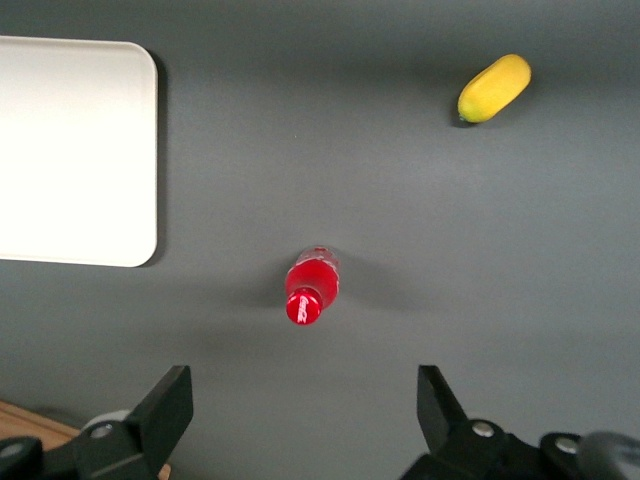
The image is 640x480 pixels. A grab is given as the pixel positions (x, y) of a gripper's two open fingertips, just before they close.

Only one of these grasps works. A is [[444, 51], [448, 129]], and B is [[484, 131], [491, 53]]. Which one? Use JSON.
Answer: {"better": "B", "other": "misses"}

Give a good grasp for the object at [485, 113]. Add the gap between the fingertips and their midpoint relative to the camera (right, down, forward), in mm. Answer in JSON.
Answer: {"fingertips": [[469, 71], [506, 113]], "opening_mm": 64, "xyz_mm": [185, -167, 432]}

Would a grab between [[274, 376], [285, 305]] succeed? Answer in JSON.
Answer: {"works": false, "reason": "finger_hits_object"}

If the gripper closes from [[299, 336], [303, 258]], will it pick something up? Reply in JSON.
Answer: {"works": true}

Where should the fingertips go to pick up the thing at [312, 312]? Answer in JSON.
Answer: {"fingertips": [[288, 258], [336, 329]]}

